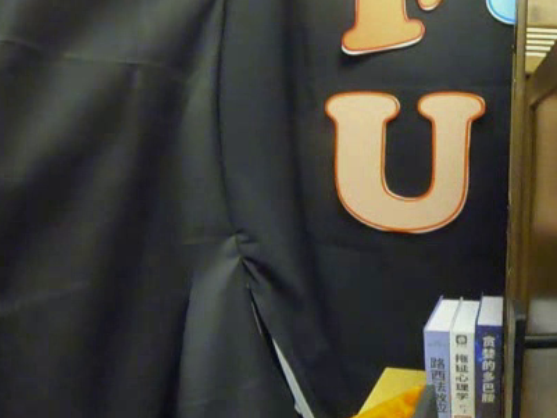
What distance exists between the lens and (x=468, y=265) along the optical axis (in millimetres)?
805

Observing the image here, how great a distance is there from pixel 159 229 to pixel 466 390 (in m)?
0.591

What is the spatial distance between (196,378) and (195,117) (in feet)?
1.855

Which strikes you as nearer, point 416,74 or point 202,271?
point 416,74

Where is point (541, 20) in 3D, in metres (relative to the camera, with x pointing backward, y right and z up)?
(-0.344, 0.241, 0.218)

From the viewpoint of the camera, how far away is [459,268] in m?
0.817

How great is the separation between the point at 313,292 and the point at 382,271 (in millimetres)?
184

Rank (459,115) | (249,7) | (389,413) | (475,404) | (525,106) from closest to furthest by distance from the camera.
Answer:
(389,413) < (525,106) < (475,404) < (459,115) < (249,7)

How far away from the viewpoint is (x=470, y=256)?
0.798 m

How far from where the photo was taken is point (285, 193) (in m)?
0.960

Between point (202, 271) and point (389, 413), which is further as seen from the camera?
point (202, 271)

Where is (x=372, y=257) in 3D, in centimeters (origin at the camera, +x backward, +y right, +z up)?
(-90.8, 19.4, -11.4)

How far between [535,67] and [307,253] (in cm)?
71.2

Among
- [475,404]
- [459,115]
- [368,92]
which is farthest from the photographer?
[368,92]

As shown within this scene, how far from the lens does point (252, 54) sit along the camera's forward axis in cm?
92.4

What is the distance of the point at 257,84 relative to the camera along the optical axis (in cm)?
92.9

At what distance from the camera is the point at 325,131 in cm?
89.8

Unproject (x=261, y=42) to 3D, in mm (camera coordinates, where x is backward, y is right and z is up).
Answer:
(-922, -65, 395)

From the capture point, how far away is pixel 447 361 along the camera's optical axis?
0.553m

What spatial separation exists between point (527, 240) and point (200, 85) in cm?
72.9

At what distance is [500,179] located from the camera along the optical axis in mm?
730

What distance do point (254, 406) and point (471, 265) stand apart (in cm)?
59.9

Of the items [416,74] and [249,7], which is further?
[249,7]
